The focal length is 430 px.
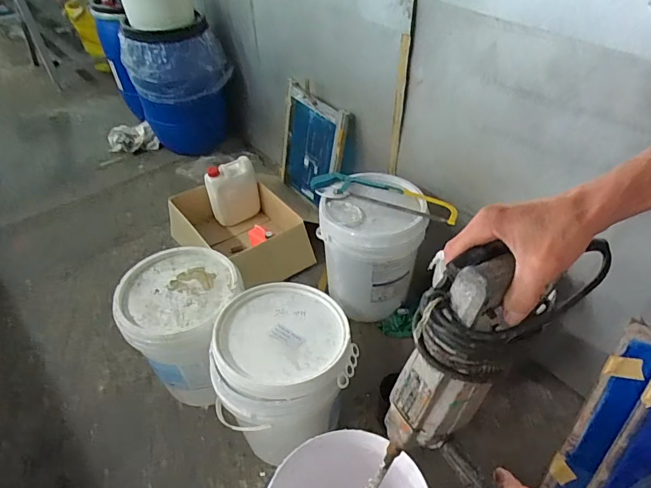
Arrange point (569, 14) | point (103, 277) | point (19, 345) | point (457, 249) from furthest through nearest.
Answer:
point (103, 277)
point (19, 345)
point (569, 14)
point (457, 249)

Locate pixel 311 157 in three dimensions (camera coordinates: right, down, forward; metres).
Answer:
(-0.053, -0.359, 1.847)

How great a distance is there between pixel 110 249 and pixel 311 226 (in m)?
0.798

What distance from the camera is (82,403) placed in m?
1.323

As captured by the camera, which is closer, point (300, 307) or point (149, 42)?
point (300, 307)

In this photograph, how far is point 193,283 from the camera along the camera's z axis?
1163mm

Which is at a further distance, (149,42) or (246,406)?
(149,42)

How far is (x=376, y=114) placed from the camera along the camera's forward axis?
141.7cm

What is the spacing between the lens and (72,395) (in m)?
1.355

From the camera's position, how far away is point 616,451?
0.889 meters

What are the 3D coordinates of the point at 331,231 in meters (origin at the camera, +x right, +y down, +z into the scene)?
(0.020, -0.034, 1.291)

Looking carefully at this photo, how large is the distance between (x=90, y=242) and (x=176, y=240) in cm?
30.6

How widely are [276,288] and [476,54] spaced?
0.750 meters

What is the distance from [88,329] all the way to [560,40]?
62.06 inches

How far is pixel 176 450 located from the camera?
118.6 centimetres

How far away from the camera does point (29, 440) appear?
48.49 inches

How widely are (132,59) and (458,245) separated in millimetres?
2085

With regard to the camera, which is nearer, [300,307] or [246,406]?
[246,406]

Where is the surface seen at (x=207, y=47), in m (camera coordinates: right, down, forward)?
(-0.500, -0.837, 1.948)

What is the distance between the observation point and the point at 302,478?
90.7cm

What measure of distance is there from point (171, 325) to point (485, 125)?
919 mm

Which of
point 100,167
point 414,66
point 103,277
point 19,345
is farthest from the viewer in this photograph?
point 100,167

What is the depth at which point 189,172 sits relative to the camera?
206.5 cm
